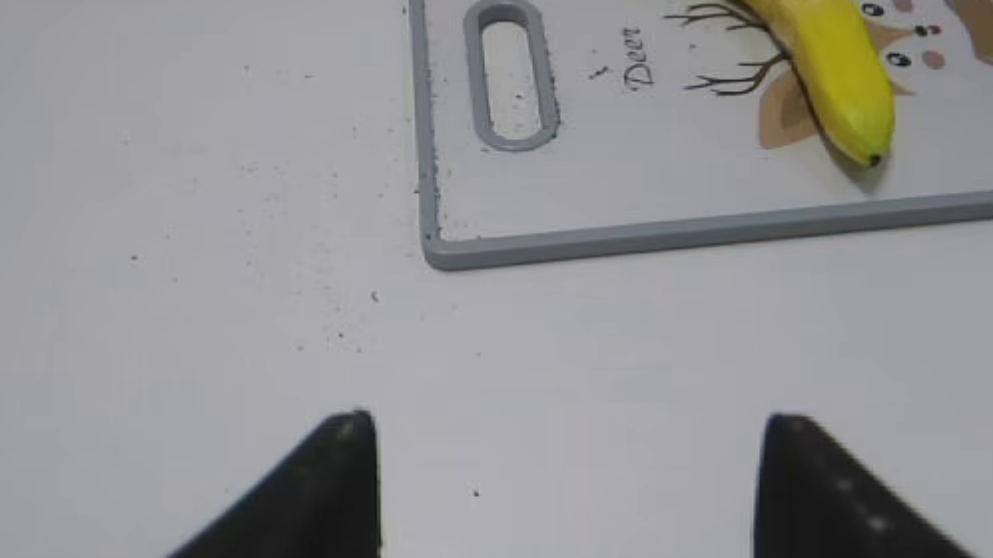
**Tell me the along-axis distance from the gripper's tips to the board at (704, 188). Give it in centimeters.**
31.0 cm

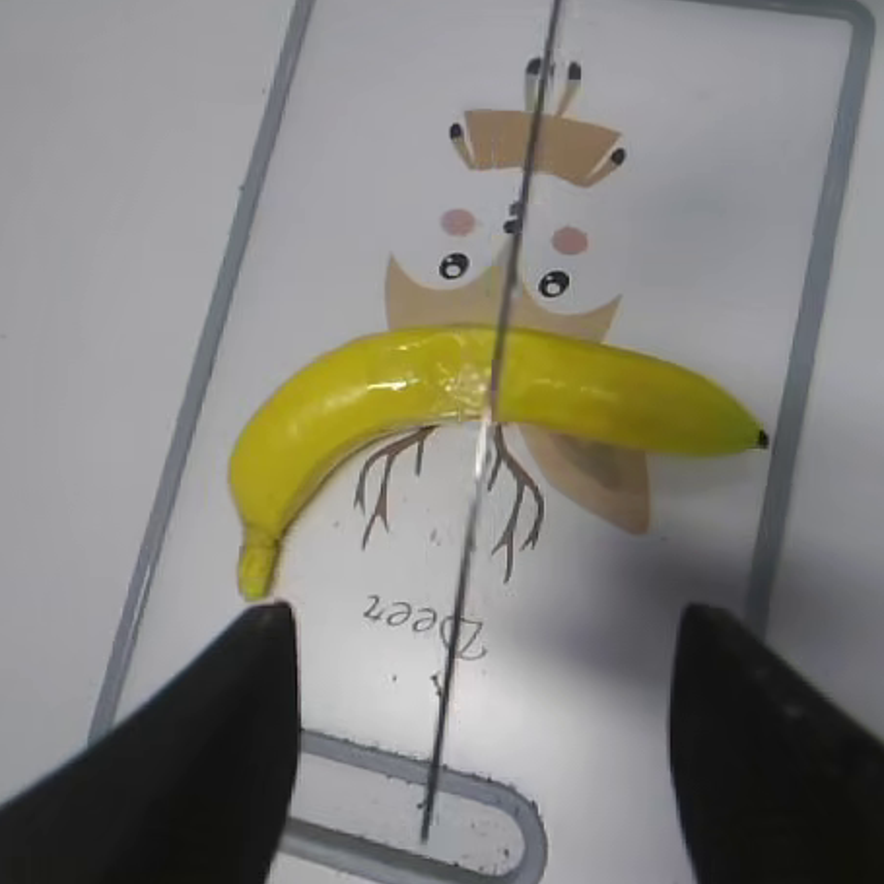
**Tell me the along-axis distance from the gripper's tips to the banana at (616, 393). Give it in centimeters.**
18.3 cm

